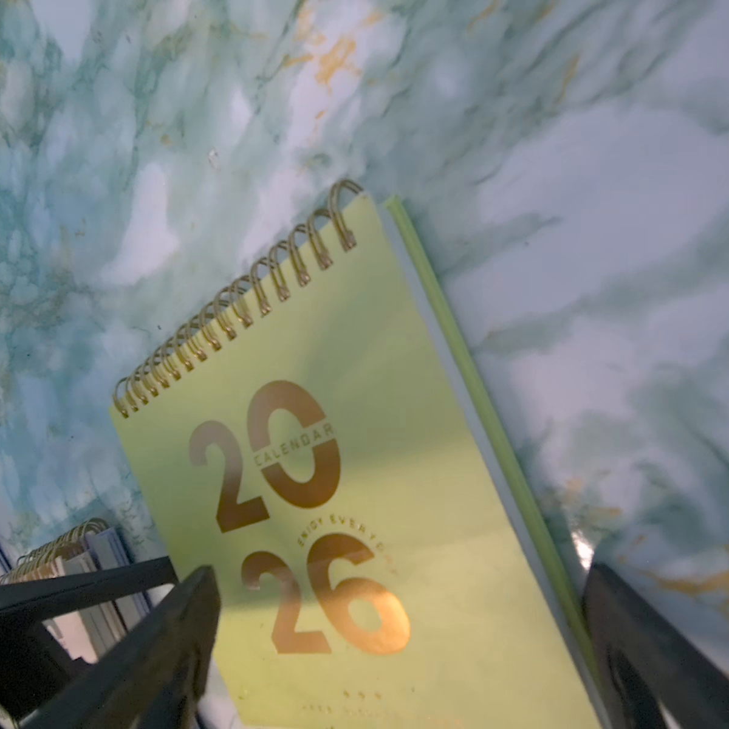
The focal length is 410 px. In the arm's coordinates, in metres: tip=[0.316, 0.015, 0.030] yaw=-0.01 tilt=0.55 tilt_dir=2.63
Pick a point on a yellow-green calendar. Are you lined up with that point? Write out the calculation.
Yellow-green calendar: pixel (320, 451)
Spot straight below the gripper: (419, 550)
Offset right in the image ≈ -0.032 m
Offset up in the image ≈ 0.019 m
Image right, in the arm's axes = (cos(yaw), sin(yaw)) = (cos(-0.01), sin(-0.01)) = (1.000, -0.010)
Image up, in the arm's axes = (-sin(yaw), cos(yaw)) = (0.010, 1.000)
Move = offset right × image right + offset up × image up = -0.032 × (1.000, -0.010) + 0.019 × (0.010, 1.000) = (-0.032, 0.019) m
New position = tip + move = (0.316, 0.015) + (-0.032, 0.019) = (0.284, 0.034) m
Distance to move = √((-0.032)² + 0.019²) = 0.037 m
Lined up (within 0.02 m)? 0.037 ≥ 0.02, so no
